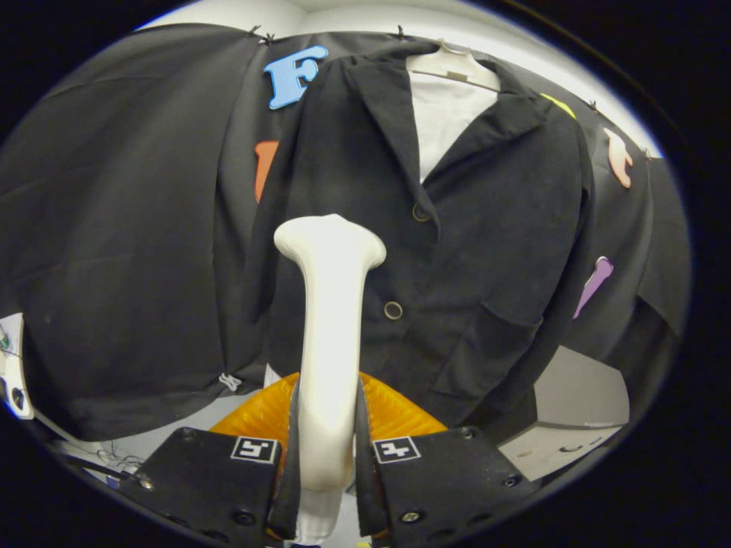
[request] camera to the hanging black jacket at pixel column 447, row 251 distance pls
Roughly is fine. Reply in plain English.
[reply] From the lens, the hanging black jacket at pixel column 447, row 251 is about 247 millimetres away.
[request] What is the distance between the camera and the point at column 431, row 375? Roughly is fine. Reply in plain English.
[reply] The z-distance from the camera to the point at column 431, row 375 is 279 millimetres.
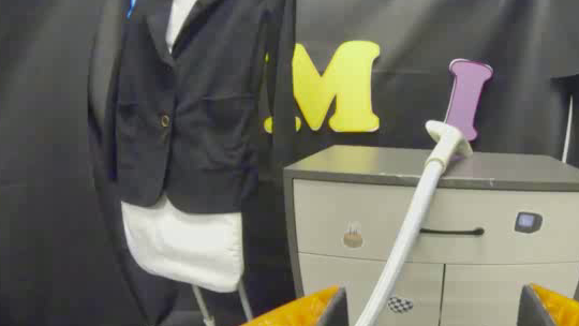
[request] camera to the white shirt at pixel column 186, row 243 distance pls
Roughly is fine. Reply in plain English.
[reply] From the lens, the white shirt at pixel column 186, row 243 is about 702 millimetres away.
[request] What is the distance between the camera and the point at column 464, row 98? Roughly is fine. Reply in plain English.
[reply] The z-distance from the camera to the point at column 464, row 98 is 917 millimetres.
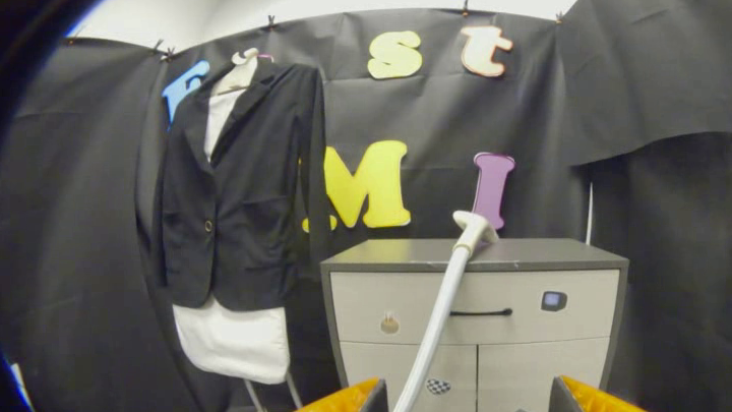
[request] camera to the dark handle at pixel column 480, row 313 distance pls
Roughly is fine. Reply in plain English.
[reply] From the lens, the dark handle at pixel column 480, row 313 is about 480 millimetres away.
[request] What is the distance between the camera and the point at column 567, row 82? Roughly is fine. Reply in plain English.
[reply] The z-distance from the camera to the point at column 567, row 82 is 896 millimetres.
